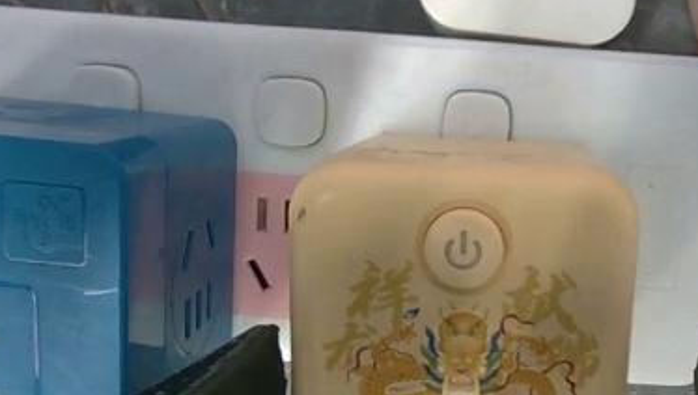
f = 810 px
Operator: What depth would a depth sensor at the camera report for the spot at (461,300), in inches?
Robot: 5 inches
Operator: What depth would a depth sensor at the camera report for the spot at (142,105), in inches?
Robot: 8 inches
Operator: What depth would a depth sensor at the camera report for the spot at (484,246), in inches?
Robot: 5 inches
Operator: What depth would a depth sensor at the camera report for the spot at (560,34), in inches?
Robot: 7 inches
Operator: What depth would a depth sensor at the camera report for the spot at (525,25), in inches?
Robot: 7 inches
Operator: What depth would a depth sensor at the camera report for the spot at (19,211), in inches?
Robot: 5 inches
